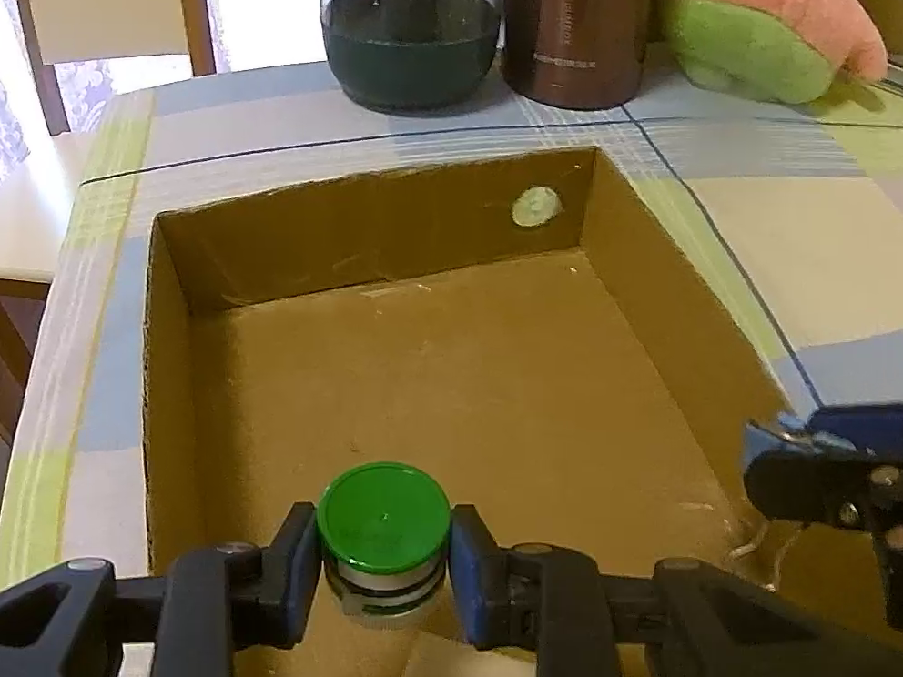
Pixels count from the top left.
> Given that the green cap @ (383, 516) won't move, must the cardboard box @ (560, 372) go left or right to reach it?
left
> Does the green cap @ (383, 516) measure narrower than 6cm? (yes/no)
yes
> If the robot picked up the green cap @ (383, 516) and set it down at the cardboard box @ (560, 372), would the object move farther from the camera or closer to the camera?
farther
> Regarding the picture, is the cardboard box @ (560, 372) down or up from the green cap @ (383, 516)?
up
